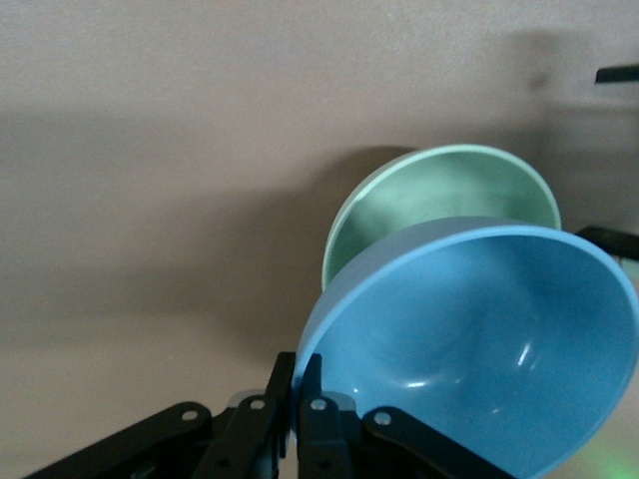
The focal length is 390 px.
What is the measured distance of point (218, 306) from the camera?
260mm

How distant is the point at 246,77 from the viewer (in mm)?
208

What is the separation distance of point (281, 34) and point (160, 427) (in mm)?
189

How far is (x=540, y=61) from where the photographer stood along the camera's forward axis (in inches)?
8.81

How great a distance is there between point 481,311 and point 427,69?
137 mm

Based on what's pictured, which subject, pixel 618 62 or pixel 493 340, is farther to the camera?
pixel 618 62

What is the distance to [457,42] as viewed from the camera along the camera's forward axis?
214 mm

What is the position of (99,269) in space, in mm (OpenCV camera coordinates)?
(-139, 16, 240)

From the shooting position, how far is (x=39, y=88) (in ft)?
0.649

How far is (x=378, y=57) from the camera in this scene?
8.37 inches

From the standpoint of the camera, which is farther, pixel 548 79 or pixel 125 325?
pixel 125 325

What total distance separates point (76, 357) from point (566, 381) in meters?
0.289

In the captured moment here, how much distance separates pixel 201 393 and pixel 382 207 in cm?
19.3

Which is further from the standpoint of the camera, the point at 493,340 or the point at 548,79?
the point at 548,79

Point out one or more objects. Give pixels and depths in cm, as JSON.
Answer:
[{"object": "green bowl", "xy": [439, 189], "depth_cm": 22.4}, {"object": "blue bowl", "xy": [479, 339], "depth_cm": 18.6}]

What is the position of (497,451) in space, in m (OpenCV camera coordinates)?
(0.077, 0.091, 0.168)

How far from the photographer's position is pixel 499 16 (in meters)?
0.212

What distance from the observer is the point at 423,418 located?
0.184 m
